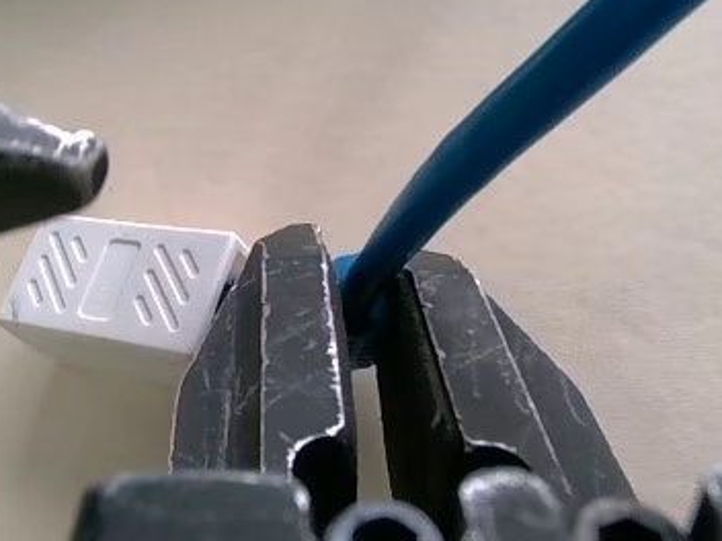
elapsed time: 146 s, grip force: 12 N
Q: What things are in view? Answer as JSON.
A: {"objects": ["blue cable", "white plastic block", "dark metal gripper jaws", "pale beige surface"]}
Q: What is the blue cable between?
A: The two dark gripper jaws
Q: Please report the distance between the lens and pixel (204, 39). I need it in m.
A: ~0.164 m
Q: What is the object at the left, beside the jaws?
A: It is a white plastic block with slanted grooves on its top, possibly a connector or adapter.
Q: distance camera the white coupler at (124, 292)
I need it in m.
A: ~0.121 m
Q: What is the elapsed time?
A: 146 s
Q: What's the length of the vector from the white coupler at (124, 292) to pixel (269, 449)? I need it in m.
A: ~0.067 m
